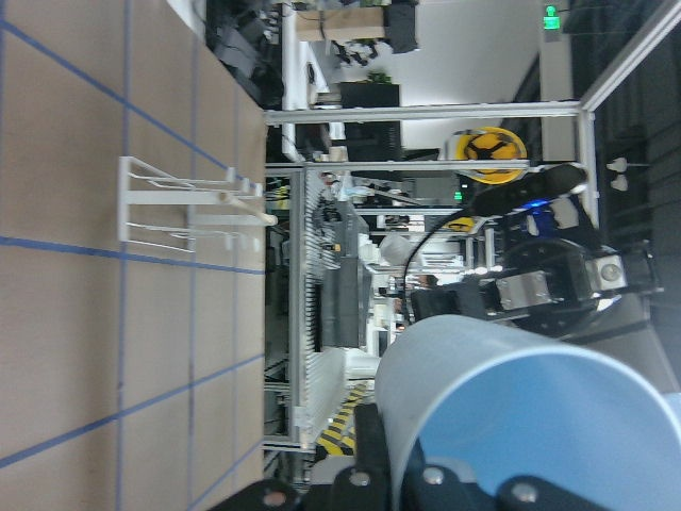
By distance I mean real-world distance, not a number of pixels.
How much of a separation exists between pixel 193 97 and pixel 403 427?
999 millimetres

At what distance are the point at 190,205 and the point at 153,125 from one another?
0.602 feet

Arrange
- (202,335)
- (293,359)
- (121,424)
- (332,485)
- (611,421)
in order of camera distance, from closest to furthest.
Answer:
1. (332,485)
2. (611,421)
3. (121,424)
4. (202,335)
5. (293,359)

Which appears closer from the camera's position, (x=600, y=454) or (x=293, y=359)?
(x=600, y=454)

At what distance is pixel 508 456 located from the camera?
203mm

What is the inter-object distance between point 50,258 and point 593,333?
600mm

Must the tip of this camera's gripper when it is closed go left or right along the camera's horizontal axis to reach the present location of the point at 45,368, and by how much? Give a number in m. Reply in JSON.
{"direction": "left", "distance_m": 0.376}

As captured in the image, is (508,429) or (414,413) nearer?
(414,413)

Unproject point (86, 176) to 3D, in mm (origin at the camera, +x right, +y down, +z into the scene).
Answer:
(-350, -111, 673)

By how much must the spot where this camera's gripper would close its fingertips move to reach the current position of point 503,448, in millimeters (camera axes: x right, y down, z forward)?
(54, 22, 44)

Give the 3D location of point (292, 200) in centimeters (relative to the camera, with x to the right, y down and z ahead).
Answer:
(-21.2, -23.4, 203.1)

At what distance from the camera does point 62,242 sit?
0.627 m

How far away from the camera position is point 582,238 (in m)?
0.392

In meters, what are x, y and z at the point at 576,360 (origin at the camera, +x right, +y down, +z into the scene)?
(0.079, 0.035, 0.167)

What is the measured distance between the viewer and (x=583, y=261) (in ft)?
1.077

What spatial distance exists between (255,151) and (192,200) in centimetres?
68.6

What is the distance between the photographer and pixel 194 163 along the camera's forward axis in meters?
1.006

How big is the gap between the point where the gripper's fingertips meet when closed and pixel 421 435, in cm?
4.9

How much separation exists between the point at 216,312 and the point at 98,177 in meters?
0.479

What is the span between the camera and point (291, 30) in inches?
81.47

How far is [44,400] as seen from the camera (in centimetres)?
59.8

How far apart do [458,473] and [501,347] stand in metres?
0.038

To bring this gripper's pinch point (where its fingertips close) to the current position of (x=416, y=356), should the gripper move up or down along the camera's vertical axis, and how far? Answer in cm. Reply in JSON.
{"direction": "up", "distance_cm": 2.4}

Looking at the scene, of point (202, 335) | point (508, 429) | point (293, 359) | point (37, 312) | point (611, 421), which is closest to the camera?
point (611, 421)

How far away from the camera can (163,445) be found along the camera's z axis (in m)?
0.878

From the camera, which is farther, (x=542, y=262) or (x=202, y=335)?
(x=202, y=335)

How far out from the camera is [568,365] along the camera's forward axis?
0.174 m
